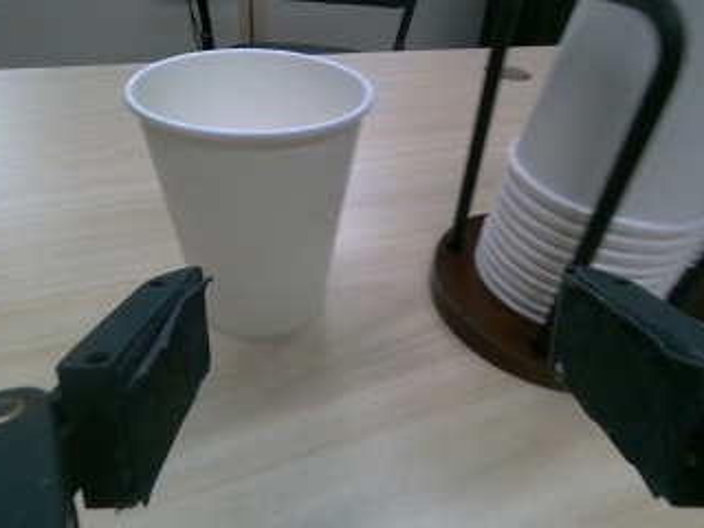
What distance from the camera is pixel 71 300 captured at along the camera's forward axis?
19.3cm

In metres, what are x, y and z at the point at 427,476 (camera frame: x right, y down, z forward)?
(0.024, 0.067, 0.151)

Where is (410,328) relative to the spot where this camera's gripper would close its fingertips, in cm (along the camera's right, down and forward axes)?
(1.9, 1.9, 8.6)

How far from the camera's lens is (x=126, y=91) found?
0.138m

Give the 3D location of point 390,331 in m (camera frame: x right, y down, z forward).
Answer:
(0.016, 0.028, 0.198)

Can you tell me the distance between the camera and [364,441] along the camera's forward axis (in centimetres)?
15.8

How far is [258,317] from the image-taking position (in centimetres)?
17.9

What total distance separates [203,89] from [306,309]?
0.300ft

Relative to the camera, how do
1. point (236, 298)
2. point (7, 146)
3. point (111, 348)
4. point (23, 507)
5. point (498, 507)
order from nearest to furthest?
point (23, 507), point (111, 348), point (498, 507), point (236, 298), point (7, 146)

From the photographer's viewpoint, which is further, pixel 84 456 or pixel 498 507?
pixel 498 507

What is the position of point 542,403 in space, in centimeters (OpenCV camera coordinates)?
(7.0, 5.1, 17.7)

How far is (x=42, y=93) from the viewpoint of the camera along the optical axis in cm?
35.3

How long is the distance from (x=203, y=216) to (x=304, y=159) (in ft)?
0.122

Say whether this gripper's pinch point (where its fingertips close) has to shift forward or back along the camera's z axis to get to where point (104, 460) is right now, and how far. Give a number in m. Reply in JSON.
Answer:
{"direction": "back", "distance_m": 0.048}

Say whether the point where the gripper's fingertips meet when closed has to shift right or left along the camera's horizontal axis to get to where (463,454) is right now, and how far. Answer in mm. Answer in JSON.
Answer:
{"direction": "right", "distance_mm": 31}

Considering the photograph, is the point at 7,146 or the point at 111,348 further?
the point at 7,146

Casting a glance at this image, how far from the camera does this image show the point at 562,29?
140.5 cm

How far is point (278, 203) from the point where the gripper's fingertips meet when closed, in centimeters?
4.7

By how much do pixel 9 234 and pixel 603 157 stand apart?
25.3cm

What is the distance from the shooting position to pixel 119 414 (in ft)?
0.213

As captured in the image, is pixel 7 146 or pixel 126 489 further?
pixel 7 146

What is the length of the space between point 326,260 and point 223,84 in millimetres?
77

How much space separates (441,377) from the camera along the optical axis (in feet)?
0.597

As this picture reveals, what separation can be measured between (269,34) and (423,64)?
3.805 feet

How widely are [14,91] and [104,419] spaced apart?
397mm

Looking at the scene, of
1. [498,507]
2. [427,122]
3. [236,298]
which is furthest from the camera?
[427,122]

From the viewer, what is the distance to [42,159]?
0.913 ft
